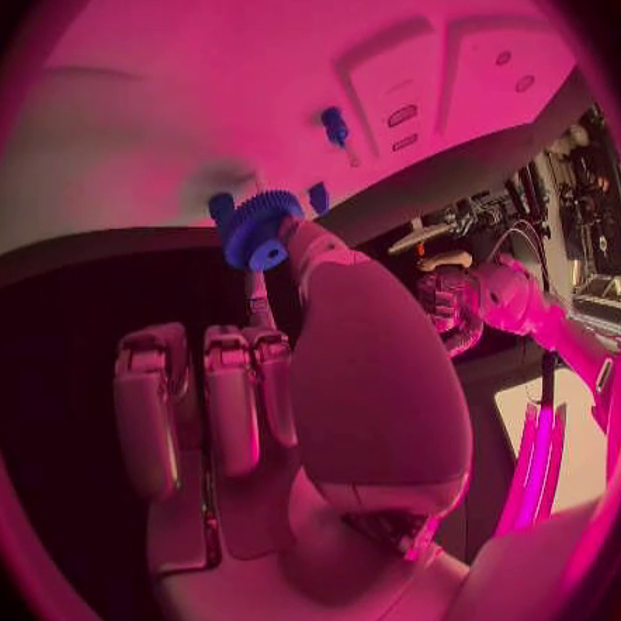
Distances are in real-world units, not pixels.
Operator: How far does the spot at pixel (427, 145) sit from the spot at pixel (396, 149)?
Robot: approx. 4.4 centimeters
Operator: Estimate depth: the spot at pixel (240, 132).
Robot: approx. 8.7 centimeters
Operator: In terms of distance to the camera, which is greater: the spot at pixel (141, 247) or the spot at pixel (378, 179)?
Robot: the spot at pixel (378, 179)
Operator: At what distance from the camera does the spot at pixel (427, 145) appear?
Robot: approx. 14.6 centimeters
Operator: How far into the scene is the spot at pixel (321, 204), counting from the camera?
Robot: approx. 18.2 centimeters
